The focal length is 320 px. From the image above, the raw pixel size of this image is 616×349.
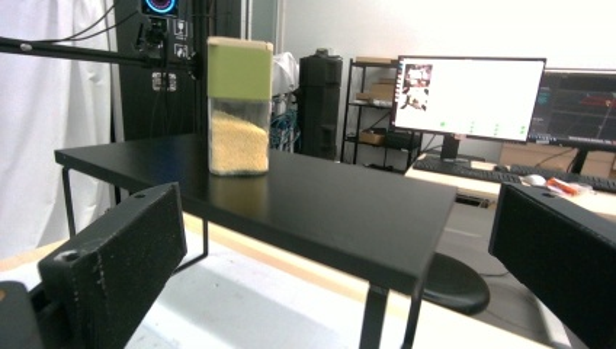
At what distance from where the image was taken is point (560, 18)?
7.657ft

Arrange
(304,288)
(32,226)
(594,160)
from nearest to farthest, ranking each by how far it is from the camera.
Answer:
(304,288) → (32,226) → (594,160)

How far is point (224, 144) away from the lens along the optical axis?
0.977 feet

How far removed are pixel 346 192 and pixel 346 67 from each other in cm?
317.6

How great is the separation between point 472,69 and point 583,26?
5.428 feet

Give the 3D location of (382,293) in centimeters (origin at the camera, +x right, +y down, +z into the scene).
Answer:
(4.2, 6.7, 17.7)

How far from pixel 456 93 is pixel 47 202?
6.543 ft

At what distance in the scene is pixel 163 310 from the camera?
425 millimetres

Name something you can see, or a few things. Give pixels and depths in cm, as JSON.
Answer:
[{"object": "container", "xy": [238, 105], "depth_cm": 29.2}]

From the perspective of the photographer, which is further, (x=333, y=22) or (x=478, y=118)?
(x=333, y=22)

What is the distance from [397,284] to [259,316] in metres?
0.314

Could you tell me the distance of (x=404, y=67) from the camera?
60.49 inches

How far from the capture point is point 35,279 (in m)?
0.466

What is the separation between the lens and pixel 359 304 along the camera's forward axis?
46.6cm

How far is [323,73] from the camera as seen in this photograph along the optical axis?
239.2 centimetres

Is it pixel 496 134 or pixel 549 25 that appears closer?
pixel 496 134

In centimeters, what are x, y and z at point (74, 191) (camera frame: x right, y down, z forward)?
(-117.4, 8.8, 157.8)

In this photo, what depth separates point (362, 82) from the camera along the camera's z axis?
10.773 feet
